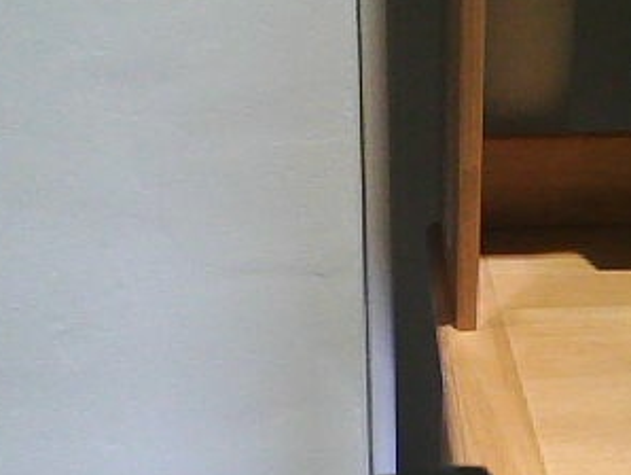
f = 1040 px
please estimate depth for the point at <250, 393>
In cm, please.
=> Around 74.1 cm.
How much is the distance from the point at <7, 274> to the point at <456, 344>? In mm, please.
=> Roughly 302 mm in a straight line.
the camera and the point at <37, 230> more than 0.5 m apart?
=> yes
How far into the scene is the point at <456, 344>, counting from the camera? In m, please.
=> That's 0.702 m.
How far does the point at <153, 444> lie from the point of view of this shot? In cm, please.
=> Around 76.0 cm.
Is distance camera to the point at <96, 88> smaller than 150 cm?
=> yes
